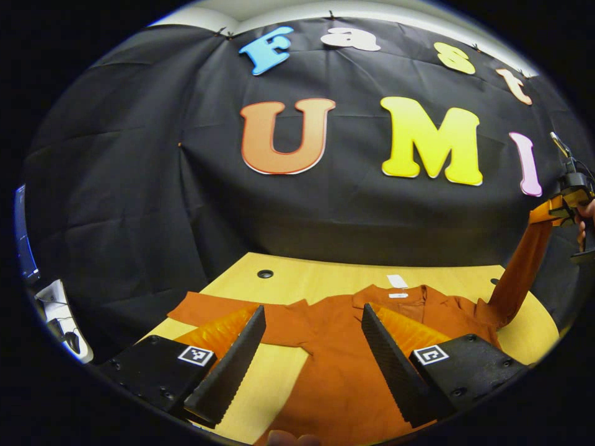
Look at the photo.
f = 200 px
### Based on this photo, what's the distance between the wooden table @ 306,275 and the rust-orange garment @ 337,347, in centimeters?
32 centimetres

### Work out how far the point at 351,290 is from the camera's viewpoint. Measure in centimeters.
52 centimetres

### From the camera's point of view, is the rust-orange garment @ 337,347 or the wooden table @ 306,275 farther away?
The wooden table

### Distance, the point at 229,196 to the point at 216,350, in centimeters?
67 centimetres

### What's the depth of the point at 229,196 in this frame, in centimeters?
68 centimetres

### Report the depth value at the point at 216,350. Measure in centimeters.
8 centimetres

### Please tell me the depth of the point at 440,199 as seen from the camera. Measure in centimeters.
49 centimetres

